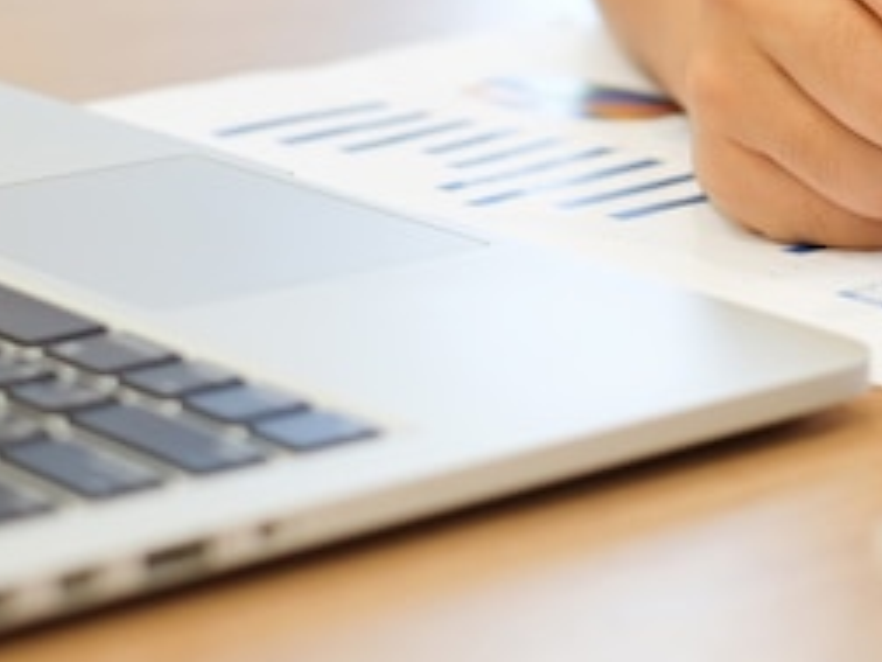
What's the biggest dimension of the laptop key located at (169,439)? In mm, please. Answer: 32mm
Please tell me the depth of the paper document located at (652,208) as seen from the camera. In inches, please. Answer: 35.9in
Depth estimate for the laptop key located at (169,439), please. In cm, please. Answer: 69.8cm
